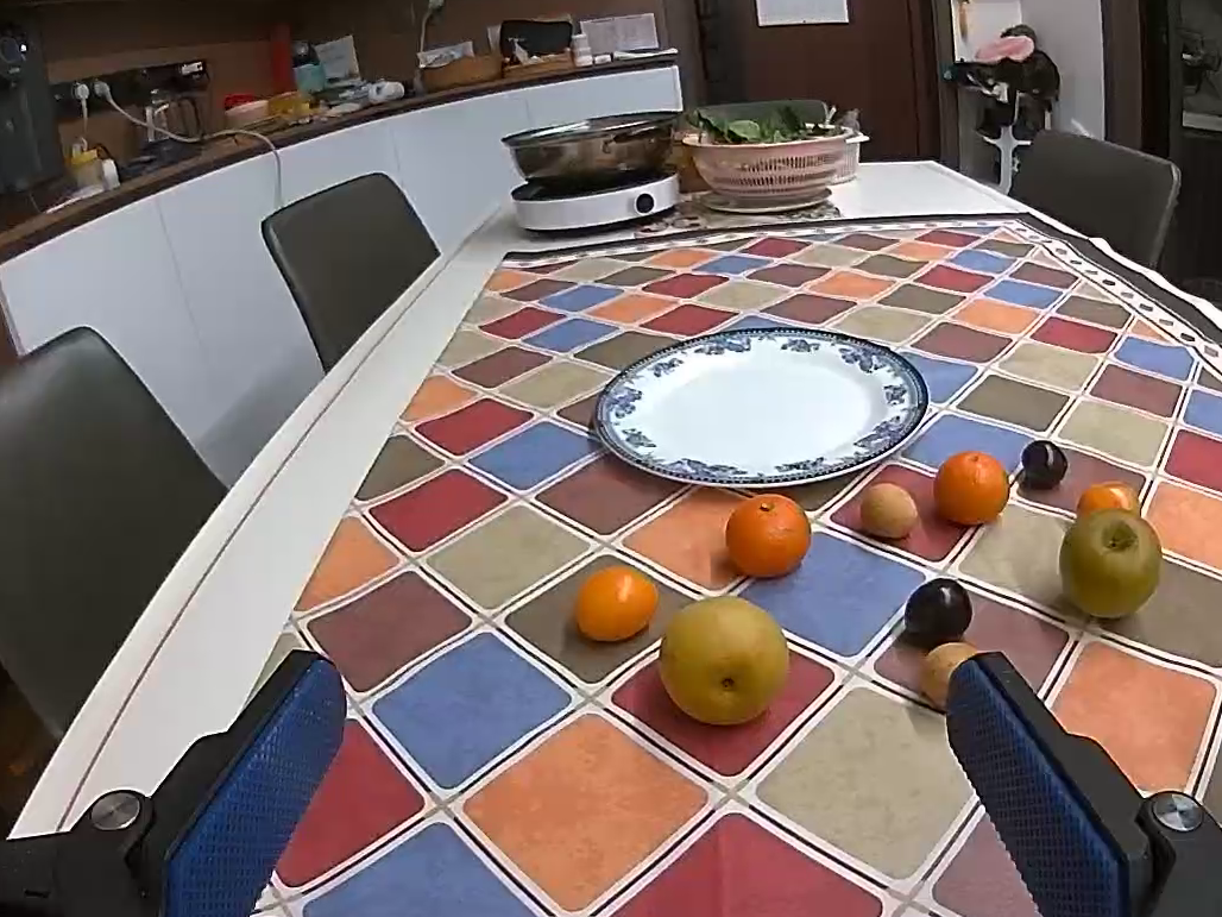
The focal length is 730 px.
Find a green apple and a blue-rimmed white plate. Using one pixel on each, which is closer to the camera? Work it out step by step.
Green apple: pixel (1113, 552), depth: about 25.9 cm
Blue-rimmed white plate: pixel (736, 407), depth: about 48.8 cm
Compare the depths: 25.9 < 48.8
Closer to the camera: green apple
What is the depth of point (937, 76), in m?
2.183
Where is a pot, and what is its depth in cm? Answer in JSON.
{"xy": [604, 149], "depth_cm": 92.5}
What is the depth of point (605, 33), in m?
2.077
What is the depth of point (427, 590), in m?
0.364
